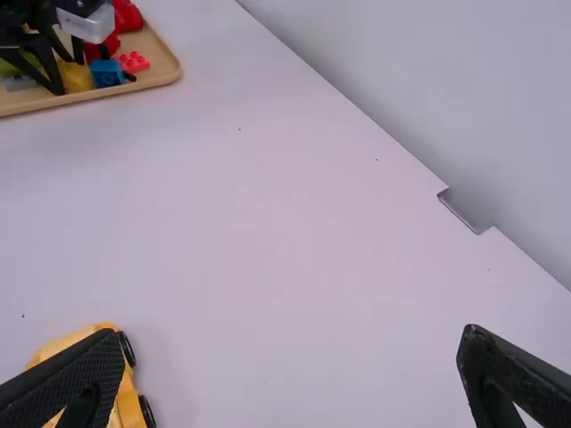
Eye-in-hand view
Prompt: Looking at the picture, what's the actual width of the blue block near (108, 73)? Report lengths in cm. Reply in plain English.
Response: For the blue block near (108, 73), the width is 3.6 centimetres.

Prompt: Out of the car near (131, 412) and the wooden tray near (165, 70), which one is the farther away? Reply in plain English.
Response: Of the car near (131, 412) and the wooden tray near (165, 70), the one sitting further away is the wooden tray.

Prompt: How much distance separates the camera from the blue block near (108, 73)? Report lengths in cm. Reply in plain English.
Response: From the lens, the blue block near (108, 73) is about 42.0 centimetres away.

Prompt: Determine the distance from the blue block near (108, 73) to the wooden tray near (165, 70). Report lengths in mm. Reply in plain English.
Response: The segment joining the blue block near (108, 73) and the wooden tray near (165, 70) has a length of 84 millimetres.

